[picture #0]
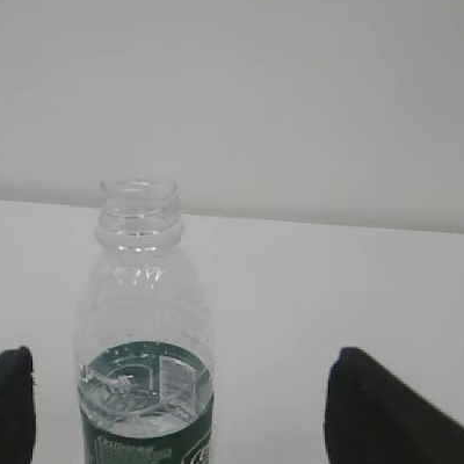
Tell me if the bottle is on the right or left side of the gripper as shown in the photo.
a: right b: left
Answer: b
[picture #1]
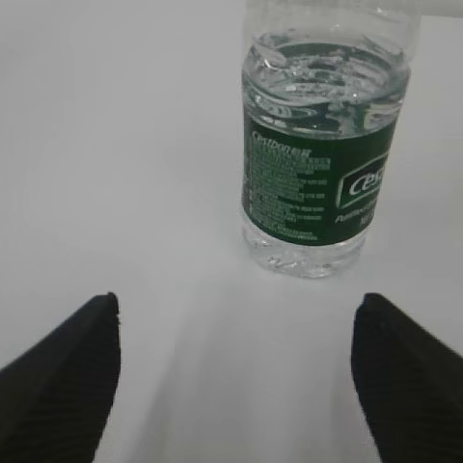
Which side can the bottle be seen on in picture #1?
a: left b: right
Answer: b
